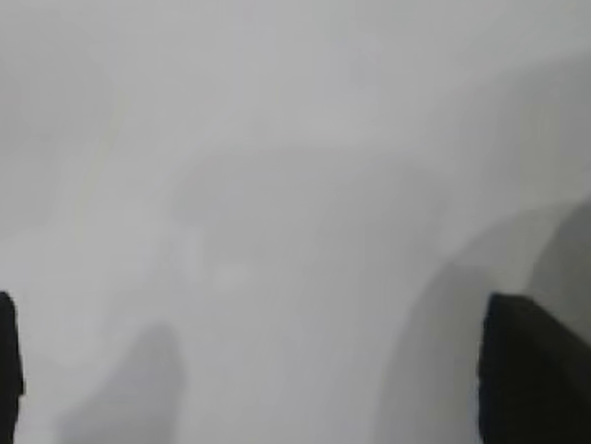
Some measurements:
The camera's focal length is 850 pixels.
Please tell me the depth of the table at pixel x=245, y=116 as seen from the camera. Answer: roughly 0.281 m
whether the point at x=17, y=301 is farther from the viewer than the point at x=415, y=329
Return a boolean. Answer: false
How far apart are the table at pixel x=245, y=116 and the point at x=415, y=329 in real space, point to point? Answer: roughly 0.089 m
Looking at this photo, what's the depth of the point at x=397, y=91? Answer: roughly 0.309 m
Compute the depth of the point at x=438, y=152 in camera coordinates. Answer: roughly 0.308 m
